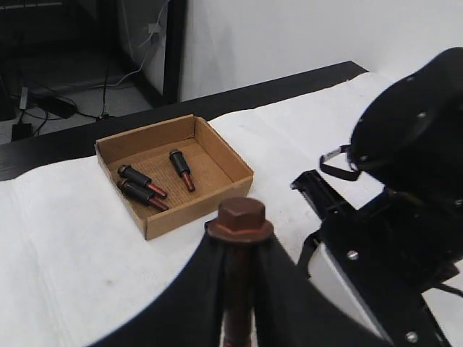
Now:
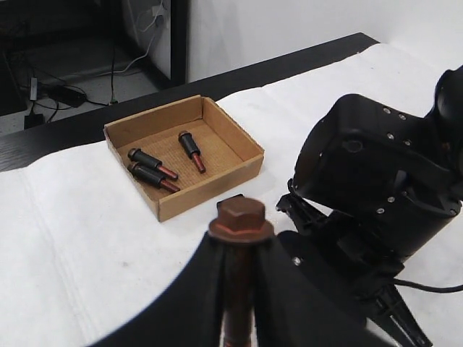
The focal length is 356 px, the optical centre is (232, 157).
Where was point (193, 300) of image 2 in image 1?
on the gripper
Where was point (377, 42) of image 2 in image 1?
[366, 71]
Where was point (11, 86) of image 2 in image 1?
[2, 94]
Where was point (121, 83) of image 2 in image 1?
[113, 96]
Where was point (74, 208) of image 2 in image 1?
[60, 223]
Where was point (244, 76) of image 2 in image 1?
[236, 98]
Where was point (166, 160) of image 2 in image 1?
[155, 177]
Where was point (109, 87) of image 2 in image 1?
[101, 100]
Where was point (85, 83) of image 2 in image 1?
[76, 95]
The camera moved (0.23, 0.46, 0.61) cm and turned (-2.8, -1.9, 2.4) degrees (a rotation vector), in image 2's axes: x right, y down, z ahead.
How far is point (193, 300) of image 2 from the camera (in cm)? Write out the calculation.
Match in image 1: it moves with the camera, so can't triangulate
Depth by eye ≈ 7.6 cm
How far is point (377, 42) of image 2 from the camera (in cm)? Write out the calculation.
Match in image 1: (366, 71)
Lens distortion: small
Without the rotation = (366, 71) rotated by (2.8, 1.9, -2.4) degrees = (377, 45)
Disparity in y = 45 - 42 = 3 px, too small to triangulate
Depth by eye ≈ 79.2 cm
